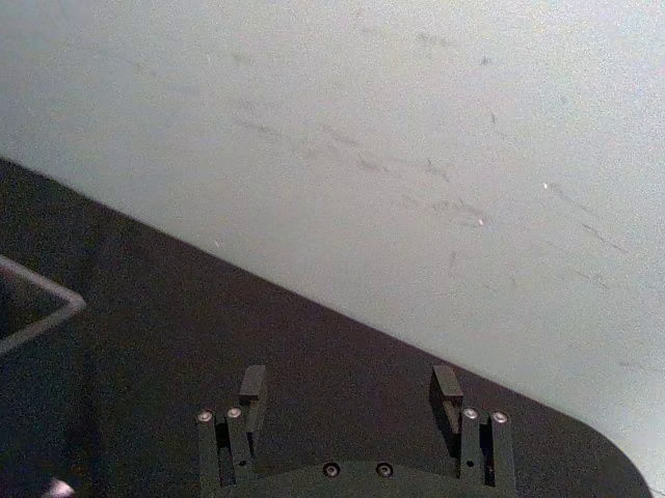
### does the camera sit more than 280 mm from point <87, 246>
yes

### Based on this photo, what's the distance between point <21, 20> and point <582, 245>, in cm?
approximately 64.9 cm

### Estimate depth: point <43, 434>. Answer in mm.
approximately 253 mm

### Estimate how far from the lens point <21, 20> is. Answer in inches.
approximately 18.5 in

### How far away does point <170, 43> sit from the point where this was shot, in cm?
approximately 42.3 cm

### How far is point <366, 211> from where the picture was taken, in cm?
approximately 42.0 cm

